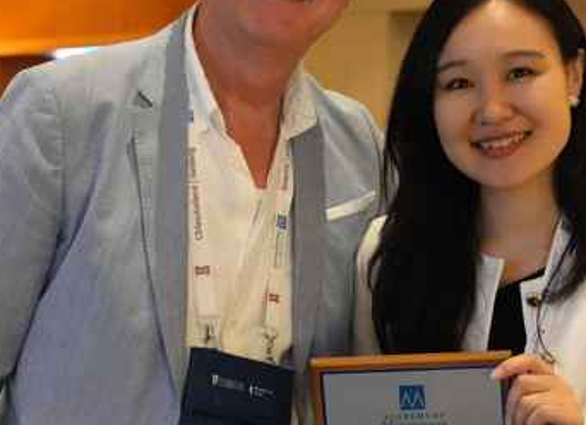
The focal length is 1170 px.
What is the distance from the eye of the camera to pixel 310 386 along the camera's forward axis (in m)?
1.60

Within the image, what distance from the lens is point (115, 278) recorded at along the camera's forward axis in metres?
1.67

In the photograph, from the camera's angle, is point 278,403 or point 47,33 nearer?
point 278,403

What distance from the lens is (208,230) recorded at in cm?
175

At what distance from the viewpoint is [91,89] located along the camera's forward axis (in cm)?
172

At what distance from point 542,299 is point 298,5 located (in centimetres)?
56

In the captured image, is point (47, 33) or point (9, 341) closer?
point (9, 341)

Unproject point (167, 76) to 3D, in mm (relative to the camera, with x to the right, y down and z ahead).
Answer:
(-187, -203, 1778)

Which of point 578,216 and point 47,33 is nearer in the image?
point 578,216

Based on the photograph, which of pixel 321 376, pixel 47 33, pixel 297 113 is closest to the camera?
pixel 321 376

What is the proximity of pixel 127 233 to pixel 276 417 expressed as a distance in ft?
1.12

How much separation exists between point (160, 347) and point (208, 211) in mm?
216

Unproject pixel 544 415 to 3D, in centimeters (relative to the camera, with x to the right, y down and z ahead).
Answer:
(31, 25, 144)

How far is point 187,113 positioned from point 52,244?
28 cm

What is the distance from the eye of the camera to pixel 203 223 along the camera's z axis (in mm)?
1746

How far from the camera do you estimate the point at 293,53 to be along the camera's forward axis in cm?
181

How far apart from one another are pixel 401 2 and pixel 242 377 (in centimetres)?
615

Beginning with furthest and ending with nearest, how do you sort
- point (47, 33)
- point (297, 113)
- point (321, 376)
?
point (47, 33)
point (297, 113)
point (321, 376)

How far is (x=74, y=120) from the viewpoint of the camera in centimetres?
169

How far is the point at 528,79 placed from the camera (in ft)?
5.44

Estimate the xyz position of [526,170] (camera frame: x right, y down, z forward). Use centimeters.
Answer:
(33, -6, 166)

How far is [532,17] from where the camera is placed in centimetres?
167

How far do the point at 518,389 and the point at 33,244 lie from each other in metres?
0.69
